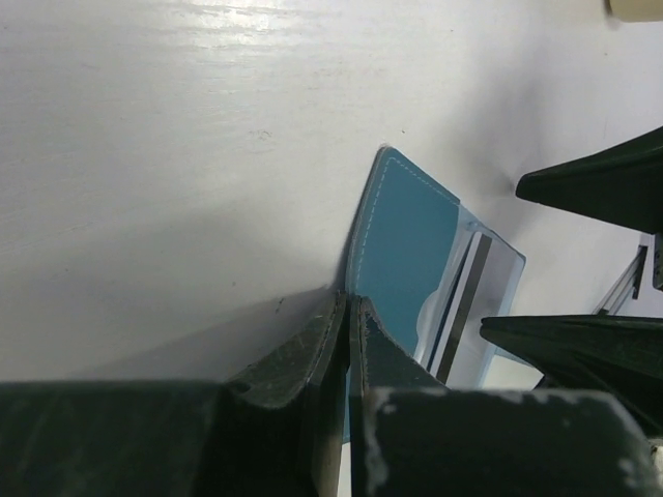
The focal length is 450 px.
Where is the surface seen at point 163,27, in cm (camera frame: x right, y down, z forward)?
(-3.5, -4.7, 9.8)

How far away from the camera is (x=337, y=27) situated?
131 mm

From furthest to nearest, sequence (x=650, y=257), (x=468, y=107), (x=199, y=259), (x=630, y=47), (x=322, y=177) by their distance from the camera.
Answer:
(x=650, y=257) > (x=630, y=47) > (x=468, y=107) > (x=322, y=177) > (x=199, y=259)

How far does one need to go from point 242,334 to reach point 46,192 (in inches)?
2.46

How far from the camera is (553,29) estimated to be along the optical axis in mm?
239

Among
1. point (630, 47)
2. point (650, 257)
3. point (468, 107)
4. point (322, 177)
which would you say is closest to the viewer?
point (322, 177)

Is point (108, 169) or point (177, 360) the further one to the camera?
point (177, 360)

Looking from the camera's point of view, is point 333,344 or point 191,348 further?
point 191,348

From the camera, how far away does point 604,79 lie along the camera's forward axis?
327mm

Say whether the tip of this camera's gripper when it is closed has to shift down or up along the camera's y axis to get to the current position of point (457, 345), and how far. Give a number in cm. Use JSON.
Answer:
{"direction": "down", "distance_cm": 3.1}

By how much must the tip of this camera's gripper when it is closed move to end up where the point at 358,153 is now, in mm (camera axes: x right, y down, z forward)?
(2, -50, 1)

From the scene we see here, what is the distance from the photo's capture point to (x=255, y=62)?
0.115m

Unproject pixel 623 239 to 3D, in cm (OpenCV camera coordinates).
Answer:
(35.9, -1.1, 52.4)

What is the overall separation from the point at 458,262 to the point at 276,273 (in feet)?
0.342

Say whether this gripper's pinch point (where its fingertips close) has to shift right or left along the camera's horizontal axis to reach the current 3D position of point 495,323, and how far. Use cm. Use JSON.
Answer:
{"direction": "right", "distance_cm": 6.6}

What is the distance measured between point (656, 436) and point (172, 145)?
0.682 feet

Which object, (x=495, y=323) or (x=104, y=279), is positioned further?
(x=495, y=323)

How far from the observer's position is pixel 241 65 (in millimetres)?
112

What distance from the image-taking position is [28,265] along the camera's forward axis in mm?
90

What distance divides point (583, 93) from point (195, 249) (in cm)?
30.0

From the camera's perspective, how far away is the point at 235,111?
0.375 ft

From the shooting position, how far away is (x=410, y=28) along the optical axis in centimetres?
15.4

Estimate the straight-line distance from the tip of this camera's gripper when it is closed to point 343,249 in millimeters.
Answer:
19

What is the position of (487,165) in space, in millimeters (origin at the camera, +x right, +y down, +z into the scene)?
(78, -41, 218)

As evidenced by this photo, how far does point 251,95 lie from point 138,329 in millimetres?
64

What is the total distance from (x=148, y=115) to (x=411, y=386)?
7.8cm

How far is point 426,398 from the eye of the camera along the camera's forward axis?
0.033 metres
